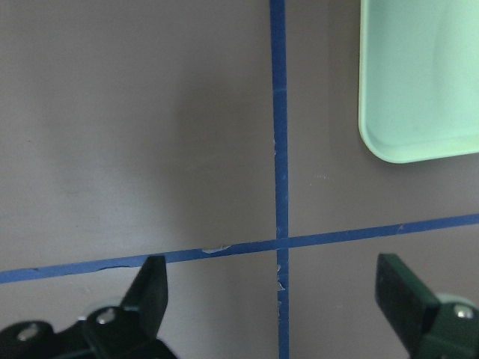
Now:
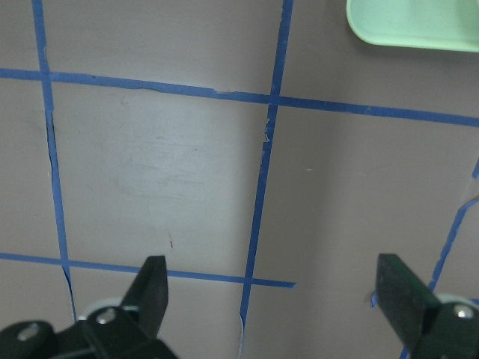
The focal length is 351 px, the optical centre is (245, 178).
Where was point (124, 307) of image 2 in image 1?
on the gripper
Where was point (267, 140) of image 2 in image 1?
[282, 288]
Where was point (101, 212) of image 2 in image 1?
out of view
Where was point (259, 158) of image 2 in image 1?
[275, 309]
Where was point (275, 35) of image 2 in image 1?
[270, 171]
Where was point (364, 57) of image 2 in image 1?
[387, 172]
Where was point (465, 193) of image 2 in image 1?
out of view
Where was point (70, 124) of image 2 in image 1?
hidden
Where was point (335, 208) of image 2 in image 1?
[376, 338]
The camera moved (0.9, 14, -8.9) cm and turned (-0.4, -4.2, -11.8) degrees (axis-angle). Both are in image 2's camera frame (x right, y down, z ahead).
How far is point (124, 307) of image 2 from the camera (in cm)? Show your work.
Same point in image 1: it moves with the camera, so can't triangulate
Estimated depth ~ 10.8 cm
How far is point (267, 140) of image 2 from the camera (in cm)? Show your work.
Same point in image 1: (282, 288)
Lens distortion: small
Without the rotation = (282, 288) rotated by (0.4, 4.2, 11.8) degrees = (285, 294)
Parallax in y = 294 - 140 = 154 px
Pixels from centre = 294 - 178 = 116 px
Depth = (focal length * move down - pixels from centre * move ahead) / parallax = (351 * 14 - 116 * (-8.9)) / 154 = (4914 - (-1032.4)) / 154 = 5946.4 / 154 = 38.6 cm
